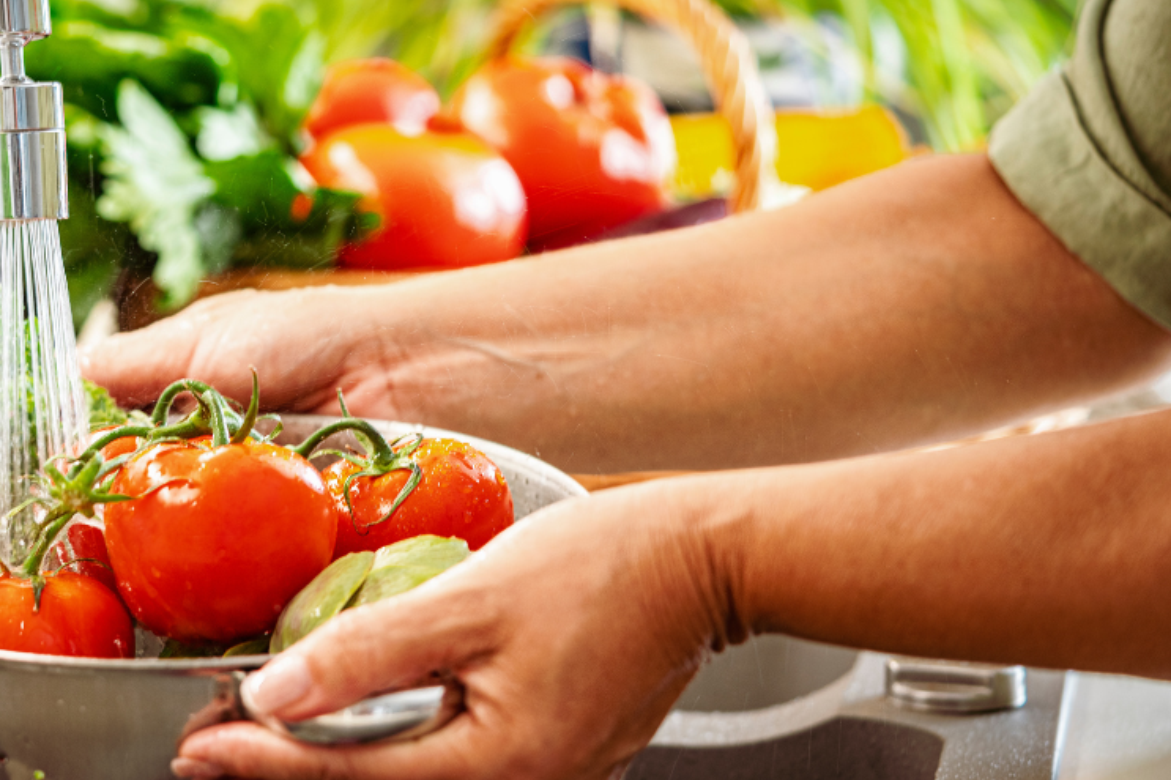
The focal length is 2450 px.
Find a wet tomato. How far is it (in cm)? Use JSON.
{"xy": [216, 536], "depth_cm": 70.5}
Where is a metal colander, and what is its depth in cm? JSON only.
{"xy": [57, 741], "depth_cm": 68.4}
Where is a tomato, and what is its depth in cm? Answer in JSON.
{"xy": [19, 616], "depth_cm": 71.0}
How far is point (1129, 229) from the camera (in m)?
0.922
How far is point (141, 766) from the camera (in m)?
0.685
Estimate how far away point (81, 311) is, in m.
0.782
